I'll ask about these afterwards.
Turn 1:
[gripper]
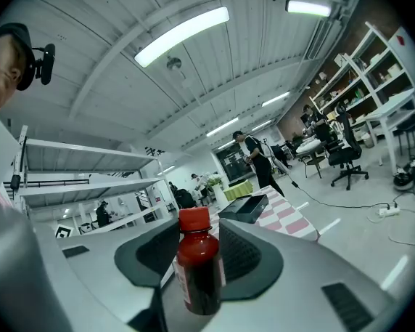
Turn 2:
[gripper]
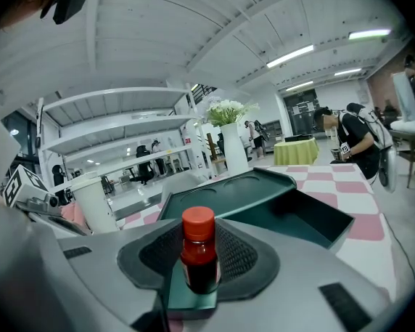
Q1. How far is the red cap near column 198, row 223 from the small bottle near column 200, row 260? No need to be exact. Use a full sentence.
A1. The estimated distance from the small bottle near column 200, row 260 to the red cap near column 198, row 223 is 4 centimetres.

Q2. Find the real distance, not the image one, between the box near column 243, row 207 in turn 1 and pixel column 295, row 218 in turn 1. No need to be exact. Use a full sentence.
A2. Between the box near column 243, row 207 in turn 1 and pixel column 295, row 218 in turn 1, the distance is 34 centimetres.

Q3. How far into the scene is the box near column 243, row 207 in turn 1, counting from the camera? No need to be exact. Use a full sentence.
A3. The range from the camera to the box near column 243, row 207 in turn 1 is 67 centimetres.

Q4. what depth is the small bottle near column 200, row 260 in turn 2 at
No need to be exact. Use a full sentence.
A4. From where the picture was taken, the small bottle near column 200, row 260 in turn 2 is about 10 centimetres away.

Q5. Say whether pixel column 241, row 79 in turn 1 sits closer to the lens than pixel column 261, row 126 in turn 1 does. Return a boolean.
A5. true

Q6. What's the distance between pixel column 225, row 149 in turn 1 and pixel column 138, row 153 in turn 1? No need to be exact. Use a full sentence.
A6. Measured in 3D, the distance from pixel column 225, row 149 in turn 1 to pixel column 138, row 153 in turn 1 is 398 centimetres.

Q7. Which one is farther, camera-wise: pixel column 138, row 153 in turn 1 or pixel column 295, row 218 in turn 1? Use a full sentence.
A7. Between pixel column 138, row 153 in turn 1 and pixel column 295, row 218 in turn 1, the one lying at greater depth is pixel column 138, row 153 in turn 1.

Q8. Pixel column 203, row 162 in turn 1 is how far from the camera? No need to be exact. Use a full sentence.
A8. Pixel column 203, row 162 in turn 1 lies at roughly 503 centimetres from the camera.

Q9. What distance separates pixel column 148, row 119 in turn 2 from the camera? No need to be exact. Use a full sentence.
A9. Measured from the camera, pixel column 148, row 119 in turn 2 is 113 centimetres away.

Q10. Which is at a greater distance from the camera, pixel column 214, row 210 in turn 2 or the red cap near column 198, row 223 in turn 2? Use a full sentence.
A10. Of pixel column 214, row 210 in turn 2 and the red cap near column 198, row 223 in turn 2, the one with the larger depth is pixel column 214, row 210 in turn 2.

